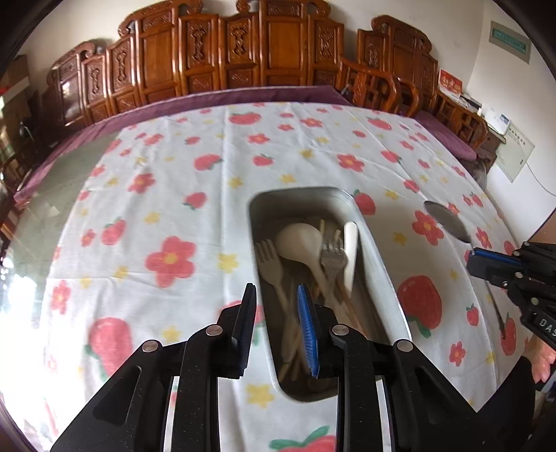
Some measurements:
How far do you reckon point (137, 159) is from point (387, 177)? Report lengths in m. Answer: roughly 0.504 metres
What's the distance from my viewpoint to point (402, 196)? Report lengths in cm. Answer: Around 32.5 centimetres.
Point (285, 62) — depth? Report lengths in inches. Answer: It's 34.7 inches away.
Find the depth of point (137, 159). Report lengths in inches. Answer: Point (137, 159) sits about 14.2 inches away.
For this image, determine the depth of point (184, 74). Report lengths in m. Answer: Depth: 0.828 metres.
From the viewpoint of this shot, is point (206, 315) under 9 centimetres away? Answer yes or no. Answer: No.
